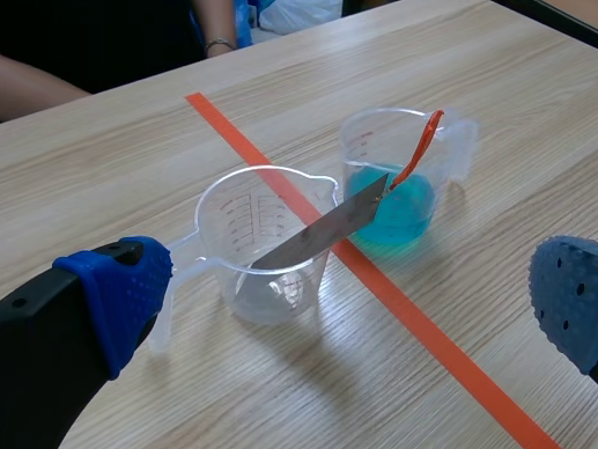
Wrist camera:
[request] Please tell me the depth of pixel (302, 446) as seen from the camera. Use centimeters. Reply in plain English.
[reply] Pixel (302, 446) lies at roughly 28.4 cm from the camera.
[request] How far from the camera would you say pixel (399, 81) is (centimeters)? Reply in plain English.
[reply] From where the picture was taken, pixel (399, 81) is about 57.0 cm away.
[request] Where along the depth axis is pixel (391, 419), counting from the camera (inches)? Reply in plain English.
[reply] In this image, the depth of pixel (391, 419) is roughly 11.6 in.
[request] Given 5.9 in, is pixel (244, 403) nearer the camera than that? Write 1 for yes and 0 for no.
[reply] 0
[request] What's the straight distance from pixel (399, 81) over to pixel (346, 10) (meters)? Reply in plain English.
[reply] The vector from pixel (399, 81) to pixel (346, 10) has a length of 1.069 m.
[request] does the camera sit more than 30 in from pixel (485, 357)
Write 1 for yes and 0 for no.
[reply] 0
